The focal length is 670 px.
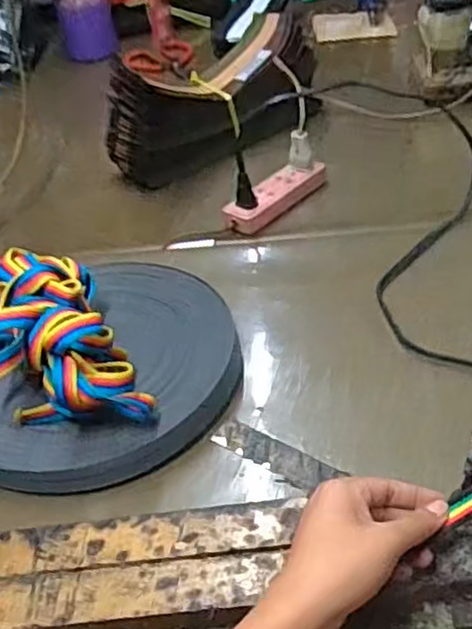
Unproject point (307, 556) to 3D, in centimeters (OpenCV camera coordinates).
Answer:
(3.7, 12.5, 33.1)

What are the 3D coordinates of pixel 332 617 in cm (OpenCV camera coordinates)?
(4.9, 15.4, 31.9)

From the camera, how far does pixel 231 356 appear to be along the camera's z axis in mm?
594

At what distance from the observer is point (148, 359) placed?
0.594 metres

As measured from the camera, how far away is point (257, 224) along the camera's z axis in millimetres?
809

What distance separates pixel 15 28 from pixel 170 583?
3.565 feet

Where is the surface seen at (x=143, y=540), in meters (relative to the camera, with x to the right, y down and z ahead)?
(-0.061, 0.148, 0.432)

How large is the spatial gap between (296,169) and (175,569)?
57.0cm

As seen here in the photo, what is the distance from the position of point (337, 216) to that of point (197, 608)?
55.1cm

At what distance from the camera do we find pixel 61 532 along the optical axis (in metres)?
0.447

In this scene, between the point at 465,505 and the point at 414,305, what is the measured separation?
0.289 m

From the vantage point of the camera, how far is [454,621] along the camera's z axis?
1.242ft

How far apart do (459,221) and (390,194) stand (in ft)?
0.450

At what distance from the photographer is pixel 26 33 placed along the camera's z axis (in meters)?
1.275

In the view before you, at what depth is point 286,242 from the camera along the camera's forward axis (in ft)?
2.475

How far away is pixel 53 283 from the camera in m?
0.562

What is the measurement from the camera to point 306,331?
2.046 feet
